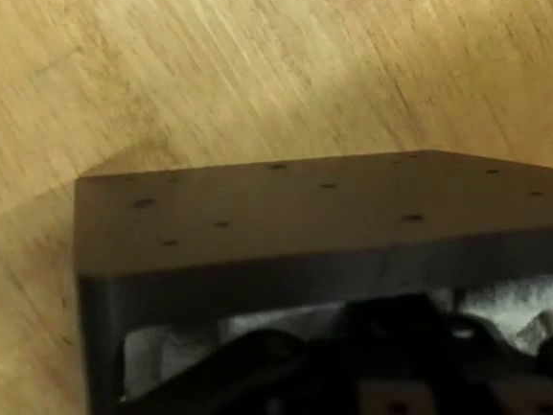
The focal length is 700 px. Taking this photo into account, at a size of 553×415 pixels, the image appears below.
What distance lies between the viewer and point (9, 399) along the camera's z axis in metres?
0.244

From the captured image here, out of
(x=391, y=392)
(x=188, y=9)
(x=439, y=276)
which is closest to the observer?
(x=391, y=392)

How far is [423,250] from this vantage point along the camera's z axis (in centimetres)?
12.2

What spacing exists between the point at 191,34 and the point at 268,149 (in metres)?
0.049

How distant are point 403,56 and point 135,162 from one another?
10.6 cm

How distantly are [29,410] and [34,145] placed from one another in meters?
0.094

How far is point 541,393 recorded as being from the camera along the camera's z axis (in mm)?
103

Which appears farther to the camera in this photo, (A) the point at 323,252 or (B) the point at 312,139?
(B) the point at 312,139

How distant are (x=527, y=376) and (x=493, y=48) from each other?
19.2 cm

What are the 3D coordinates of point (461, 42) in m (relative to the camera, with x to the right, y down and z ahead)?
(0.070, -0.063, 0.269)

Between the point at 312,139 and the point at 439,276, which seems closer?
the point at 439,276

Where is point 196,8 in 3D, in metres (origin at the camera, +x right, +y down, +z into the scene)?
(-0.027, -0.069, 0.240)

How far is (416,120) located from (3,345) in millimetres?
171

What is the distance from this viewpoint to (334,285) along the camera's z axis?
0.388ft

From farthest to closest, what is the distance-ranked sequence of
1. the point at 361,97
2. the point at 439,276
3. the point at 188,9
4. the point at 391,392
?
the point at 361,97 → the point at 188,9 → the point at 439,276 → the point at 391,392

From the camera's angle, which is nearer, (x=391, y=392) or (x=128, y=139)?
(x=391, y=392)

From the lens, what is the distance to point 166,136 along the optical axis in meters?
0.245

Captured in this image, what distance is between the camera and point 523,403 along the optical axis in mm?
100

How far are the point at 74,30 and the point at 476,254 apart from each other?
162mm

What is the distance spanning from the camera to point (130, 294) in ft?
0.360

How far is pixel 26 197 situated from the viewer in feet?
0.772

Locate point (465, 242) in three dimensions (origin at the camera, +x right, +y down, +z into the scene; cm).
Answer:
(3.3, 0.6, 12.4)

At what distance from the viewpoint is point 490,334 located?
128 mm
